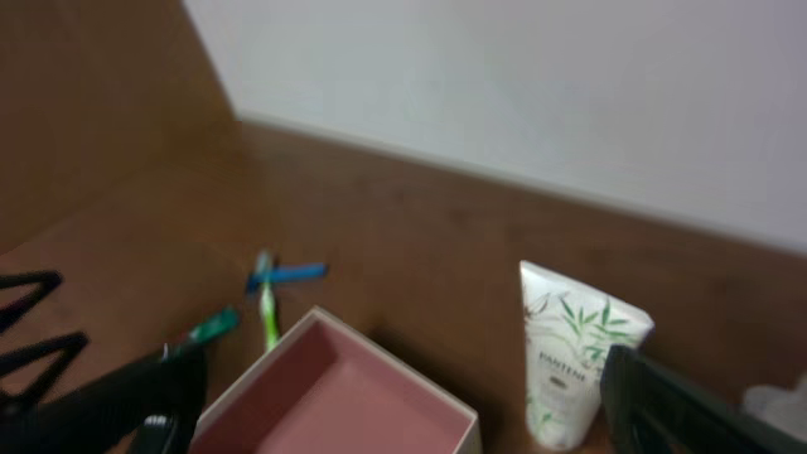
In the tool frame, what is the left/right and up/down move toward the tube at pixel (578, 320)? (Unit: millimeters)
Right by 107 millimeters, then down by 83 millimeters.
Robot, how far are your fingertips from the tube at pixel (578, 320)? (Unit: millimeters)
Approximately 187 millimeters.
